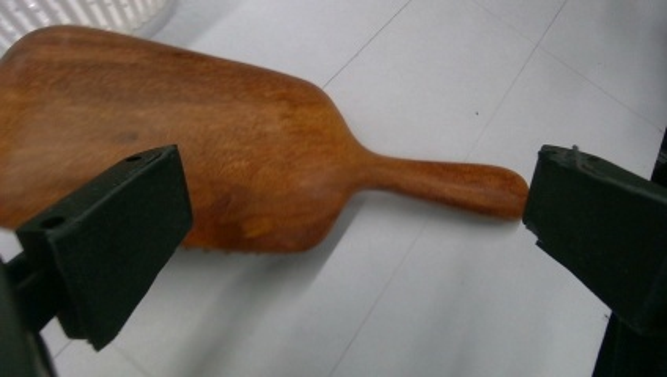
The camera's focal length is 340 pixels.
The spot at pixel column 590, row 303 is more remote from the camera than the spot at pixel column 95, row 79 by 6.4 cm.
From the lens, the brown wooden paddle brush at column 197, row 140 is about 12.3 cm away.
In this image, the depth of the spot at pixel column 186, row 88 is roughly 12.9 cm.
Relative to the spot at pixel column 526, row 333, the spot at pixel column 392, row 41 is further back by 5.2 cm.
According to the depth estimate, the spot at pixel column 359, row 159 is 15.1 cm from the camera.
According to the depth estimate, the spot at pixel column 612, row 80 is 25.0 cm from the camera.
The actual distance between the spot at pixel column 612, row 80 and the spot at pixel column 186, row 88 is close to 29.1 cm.
